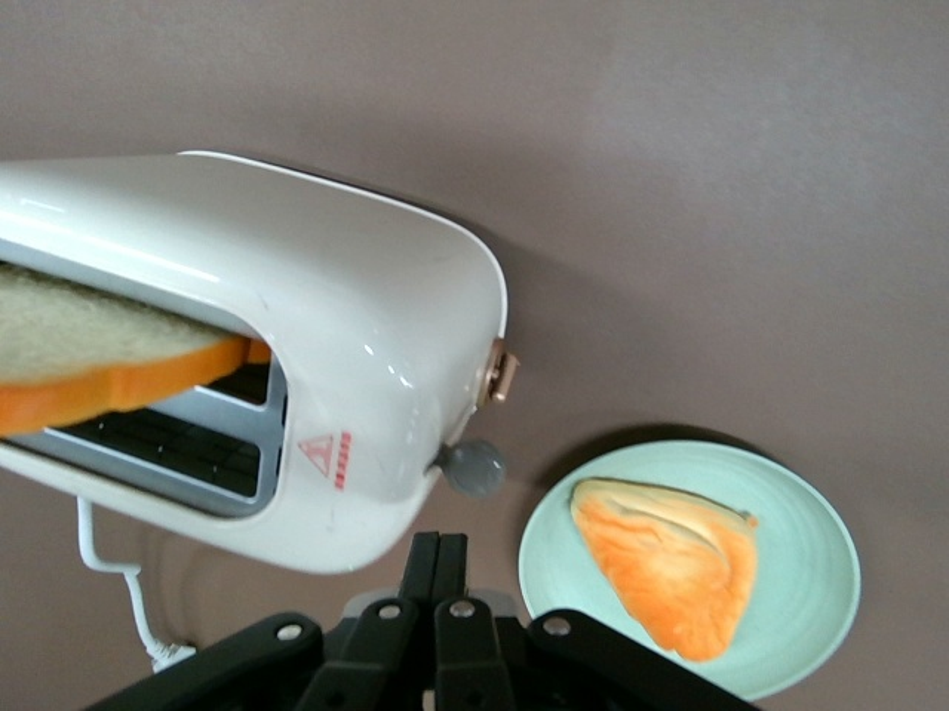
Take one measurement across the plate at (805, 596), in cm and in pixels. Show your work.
Real size ≈ 19.5 cm
Edge pixels: (544, 497), (854, 617)
Size in pixels = sqrt((854 - 544)^2 + (617 - 497)^2) = 332 px
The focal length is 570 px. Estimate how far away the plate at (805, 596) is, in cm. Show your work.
Depth = focal length * real size / size in pixels = 570 * 19.5 / 332 = 33.5 cm
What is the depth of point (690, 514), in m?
0.33
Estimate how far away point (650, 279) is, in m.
0.32
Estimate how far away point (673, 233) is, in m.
0.31
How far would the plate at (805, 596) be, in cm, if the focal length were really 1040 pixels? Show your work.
Depth = focal length * real size / size in pixels = 1040 * 19.5 / 332 = 61.1 cm
